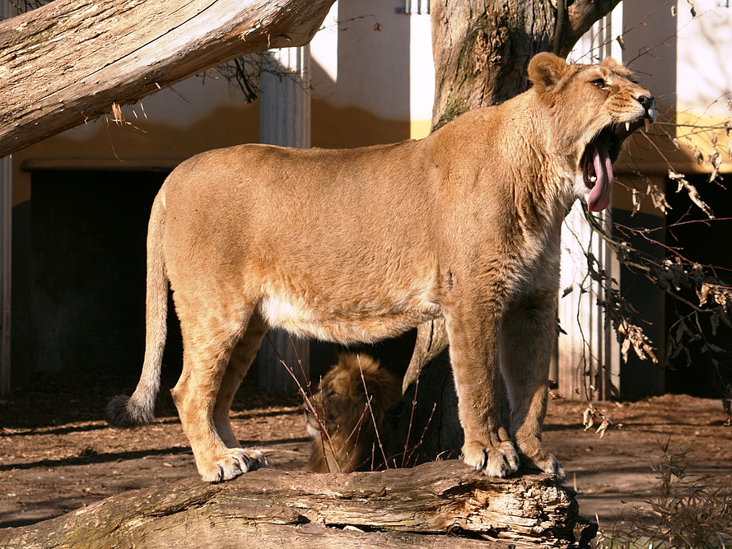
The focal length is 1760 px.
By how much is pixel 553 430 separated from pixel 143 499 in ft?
42.6

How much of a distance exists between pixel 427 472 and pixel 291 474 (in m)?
0.72

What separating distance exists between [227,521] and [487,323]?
1.50 meters

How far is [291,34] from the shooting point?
7891 mm

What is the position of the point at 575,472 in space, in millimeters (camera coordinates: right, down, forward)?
(2019, 1908, 17011)

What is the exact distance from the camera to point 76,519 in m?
8.64

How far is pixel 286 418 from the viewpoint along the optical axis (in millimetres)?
21768

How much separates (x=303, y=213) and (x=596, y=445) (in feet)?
37.5

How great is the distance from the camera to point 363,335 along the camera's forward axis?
873 centimetres

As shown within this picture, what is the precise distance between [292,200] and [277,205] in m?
0.08

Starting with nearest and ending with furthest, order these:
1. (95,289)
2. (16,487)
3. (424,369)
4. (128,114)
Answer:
(424,369) < (16,487) < (128,114) < (95,289)

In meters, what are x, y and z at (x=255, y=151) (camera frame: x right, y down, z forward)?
(-0.58, -0.65, 9.29)

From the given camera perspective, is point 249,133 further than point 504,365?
Yes

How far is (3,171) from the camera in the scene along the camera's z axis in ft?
71.3

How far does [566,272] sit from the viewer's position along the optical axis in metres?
23.2

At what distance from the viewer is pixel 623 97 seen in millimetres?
7744

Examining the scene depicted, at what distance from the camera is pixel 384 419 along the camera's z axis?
12539 mm

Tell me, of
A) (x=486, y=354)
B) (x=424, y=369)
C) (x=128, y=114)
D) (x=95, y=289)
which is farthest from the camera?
(x=95, y=289)

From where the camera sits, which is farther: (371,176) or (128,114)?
(128,114)

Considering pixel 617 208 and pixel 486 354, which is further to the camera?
pixel 617 208

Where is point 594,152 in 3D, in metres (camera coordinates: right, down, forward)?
(1.06, -0.56, 8.15)

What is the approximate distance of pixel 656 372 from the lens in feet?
82.5

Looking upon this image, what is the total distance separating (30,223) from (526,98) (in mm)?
17480
